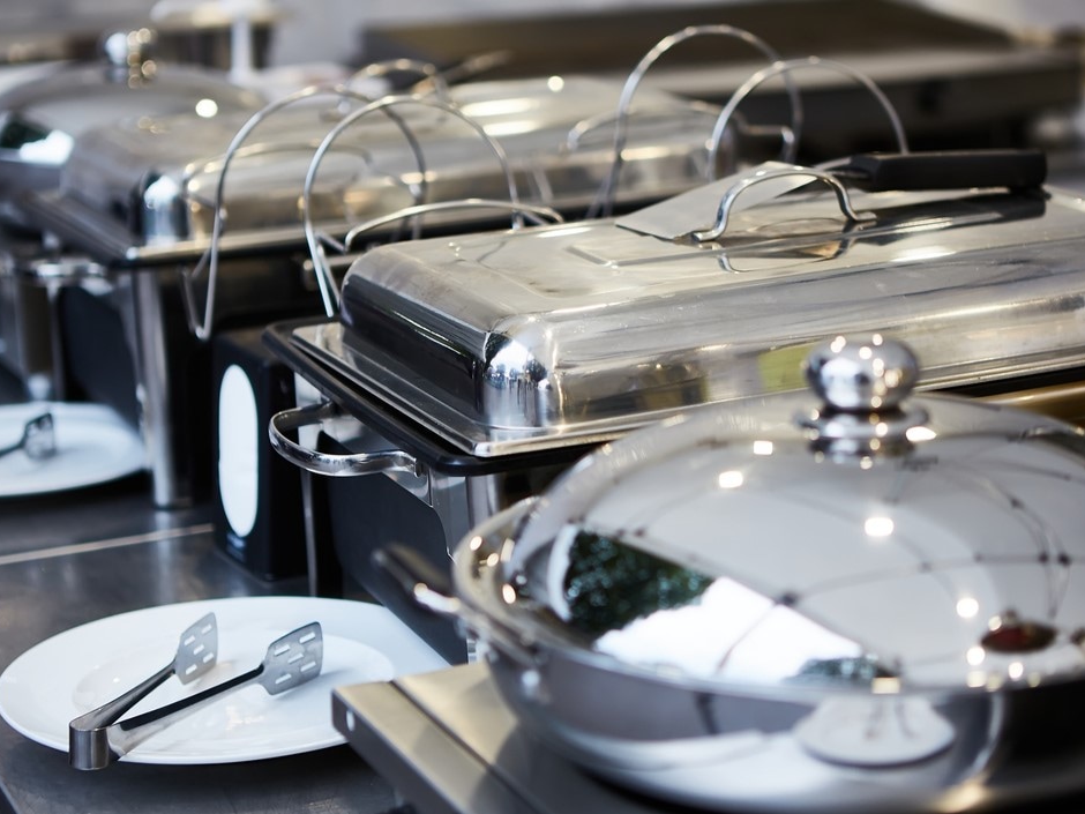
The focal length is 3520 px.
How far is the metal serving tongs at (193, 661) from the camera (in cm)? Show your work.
Endpoints: (69, 728), (320, 624)
Actual size ≈ 17.8 cm
Size in the image = √((320 - 69)² + (728 - 624)²) = 272 px
Distance = focal length · actual size / size in the image = 3520 · 17.8 / 272 = 230.4 cm
